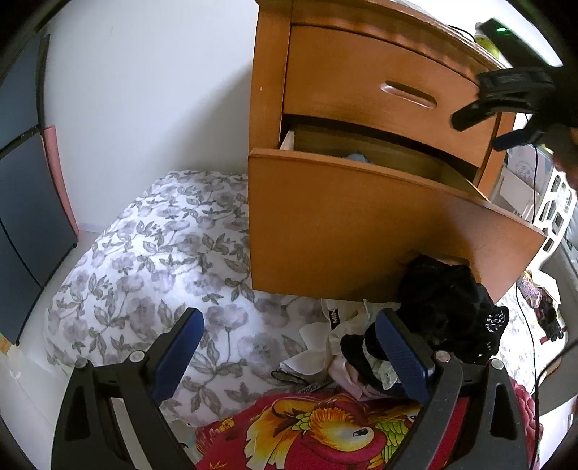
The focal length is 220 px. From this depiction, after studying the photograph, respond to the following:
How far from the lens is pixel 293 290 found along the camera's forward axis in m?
0.232

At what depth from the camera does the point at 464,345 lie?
5.12 inches

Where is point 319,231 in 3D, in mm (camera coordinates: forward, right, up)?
(179, 25, 14)

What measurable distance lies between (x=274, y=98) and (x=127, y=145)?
2.714ft

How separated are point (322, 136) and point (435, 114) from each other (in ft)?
0.739

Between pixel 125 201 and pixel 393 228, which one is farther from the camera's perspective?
pixel 125 201

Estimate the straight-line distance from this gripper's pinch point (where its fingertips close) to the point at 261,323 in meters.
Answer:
0.225

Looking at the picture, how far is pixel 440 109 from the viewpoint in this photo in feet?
0.777

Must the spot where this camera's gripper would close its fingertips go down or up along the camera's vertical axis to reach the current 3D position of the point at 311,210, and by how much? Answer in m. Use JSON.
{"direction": "up", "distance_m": 0.064}

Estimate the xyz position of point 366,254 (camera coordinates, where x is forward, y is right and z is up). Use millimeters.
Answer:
(190, 70, -5)

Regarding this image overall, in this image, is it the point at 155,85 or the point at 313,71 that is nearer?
the point at 313,71

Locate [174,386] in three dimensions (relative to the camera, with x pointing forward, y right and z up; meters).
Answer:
(0.072, -0.048, -0.059)

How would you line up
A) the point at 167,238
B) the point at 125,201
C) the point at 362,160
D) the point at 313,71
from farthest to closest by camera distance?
the point at 125,201 > the point at 167,238 > the point at 362,160 > the point at 313,71

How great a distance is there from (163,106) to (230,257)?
65.5 cm

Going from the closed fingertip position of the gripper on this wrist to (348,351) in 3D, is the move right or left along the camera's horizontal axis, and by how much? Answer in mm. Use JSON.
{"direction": "right", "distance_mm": 54}

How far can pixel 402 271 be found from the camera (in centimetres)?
19.9

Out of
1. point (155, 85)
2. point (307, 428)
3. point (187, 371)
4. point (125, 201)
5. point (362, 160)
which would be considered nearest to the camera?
point (307, 428)

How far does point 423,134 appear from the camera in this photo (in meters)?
0.272

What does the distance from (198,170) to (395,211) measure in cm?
78.3

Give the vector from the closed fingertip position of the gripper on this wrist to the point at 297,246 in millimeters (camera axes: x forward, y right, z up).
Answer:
(60, 8, 37)

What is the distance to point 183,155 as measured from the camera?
0.719m

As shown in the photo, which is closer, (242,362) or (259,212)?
(259,212)

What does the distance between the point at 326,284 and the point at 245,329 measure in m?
0.173

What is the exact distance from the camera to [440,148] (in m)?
0.281

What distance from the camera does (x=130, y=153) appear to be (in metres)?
0.713

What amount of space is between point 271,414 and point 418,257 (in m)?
0.191

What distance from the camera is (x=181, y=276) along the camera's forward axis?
1.266 ft
